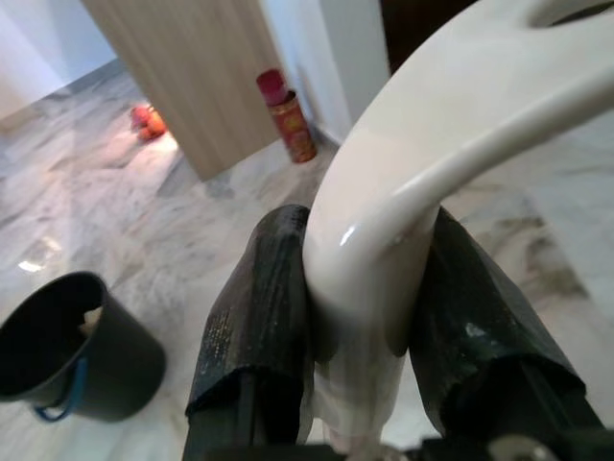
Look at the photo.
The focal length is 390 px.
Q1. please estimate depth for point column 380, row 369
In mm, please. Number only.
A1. 79

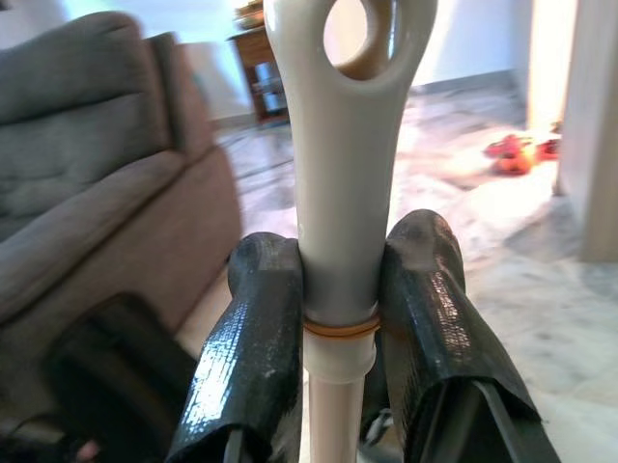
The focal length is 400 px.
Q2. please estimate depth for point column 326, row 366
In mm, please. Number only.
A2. 105

